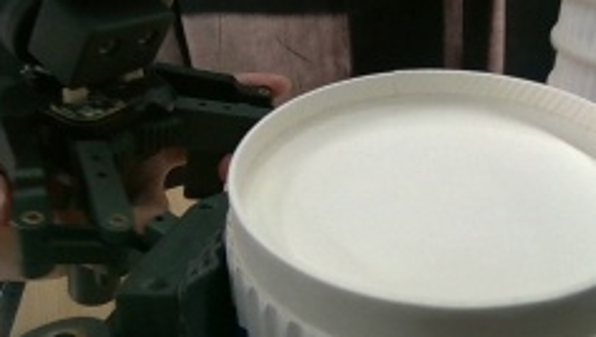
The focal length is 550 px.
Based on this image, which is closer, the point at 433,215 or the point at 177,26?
the point at 433,215

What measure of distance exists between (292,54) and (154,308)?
1304mm

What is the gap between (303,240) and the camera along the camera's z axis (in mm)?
63

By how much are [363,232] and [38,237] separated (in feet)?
0.442

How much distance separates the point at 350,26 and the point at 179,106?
1.186 meters

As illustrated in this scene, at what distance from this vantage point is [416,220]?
6.4 cm

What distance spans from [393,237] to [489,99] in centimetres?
3.3

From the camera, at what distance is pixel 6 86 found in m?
0.215

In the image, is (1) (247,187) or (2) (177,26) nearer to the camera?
(1) (247,187)

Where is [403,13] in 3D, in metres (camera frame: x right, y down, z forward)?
(0.274, -0.398, 1.398)

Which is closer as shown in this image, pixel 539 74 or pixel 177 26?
pixel 177 26

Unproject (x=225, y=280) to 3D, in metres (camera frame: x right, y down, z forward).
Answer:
(-0.010, 0.015, 0.076)

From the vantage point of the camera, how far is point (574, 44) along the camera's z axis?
5.65 inches

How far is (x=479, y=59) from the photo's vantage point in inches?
61.58

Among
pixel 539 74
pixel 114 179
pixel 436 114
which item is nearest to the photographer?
pixel 436 114

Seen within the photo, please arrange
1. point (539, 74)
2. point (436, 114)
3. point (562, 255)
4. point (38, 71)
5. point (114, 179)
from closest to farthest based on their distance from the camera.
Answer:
point (562, 255) < point (436, 114) < point (114, 179) < point (38, 71) < point (539, 74)

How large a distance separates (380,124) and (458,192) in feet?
0.062

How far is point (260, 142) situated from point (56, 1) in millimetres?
143

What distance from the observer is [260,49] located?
4.286 feet

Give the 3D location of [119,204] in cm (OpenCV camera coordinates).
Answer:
(-5.4, 1.2, 17.9)

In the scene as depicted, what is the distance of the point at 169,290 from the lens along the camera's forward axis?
6.8 cm

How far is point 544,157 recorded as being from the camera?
71mm

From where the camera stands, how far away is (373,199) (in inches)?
2.66
